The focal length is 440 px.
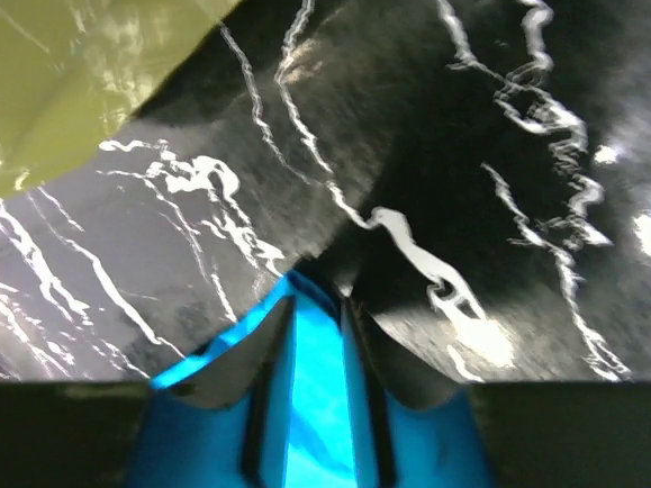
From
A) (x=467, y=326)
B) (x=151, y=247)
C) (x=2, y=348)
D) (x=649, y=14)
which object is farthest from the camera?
(x=2, y=348)

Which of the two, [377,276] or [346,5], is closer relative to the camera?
[346,5]

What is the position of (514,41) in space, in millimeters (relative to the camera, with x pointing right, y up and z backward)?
(42, 45, -97)

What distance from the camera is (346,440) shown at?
0.181m

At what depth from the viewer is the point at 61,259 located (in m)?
0.215

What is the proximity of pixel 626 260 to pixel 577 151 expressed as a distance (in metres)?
0.031

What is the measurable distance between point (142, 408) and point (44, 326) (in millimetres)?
267

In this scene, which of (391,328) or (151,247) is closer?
(391,328)

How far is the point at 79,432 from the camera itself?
0.103 feet

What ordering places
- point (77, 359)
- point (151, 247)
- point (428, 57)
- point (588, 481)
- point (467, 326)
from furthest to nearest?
point (77, 359)
point (151, 247)
point (467, 326)
point (428, 57)
point (588, 481)

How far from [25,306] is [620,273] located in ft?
0.951

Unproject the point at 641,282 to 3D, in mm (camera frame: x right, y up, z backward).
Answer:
(79, -10, -108)

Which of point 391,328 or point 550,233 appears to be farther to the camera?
point 391,328

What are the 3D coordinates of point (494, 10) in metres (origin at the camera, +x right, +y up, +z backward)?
(0.037, 0.051, -0.097)

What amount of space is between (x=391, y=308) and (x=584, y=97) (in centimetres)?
8.0

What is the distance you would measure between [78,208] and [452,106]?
0.534 ft

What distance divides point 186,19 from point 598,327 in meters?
0.144

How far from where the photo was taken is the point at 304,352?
16.7 cm

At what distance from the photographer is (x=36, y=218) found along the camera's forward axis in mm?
208

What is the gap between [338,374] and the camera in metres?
0.165

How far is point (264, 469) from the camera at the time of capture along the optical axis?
8.1 centimetres

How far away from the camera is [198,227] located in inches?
6.49

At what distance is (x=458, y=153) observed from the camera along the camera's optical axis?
11.3cm
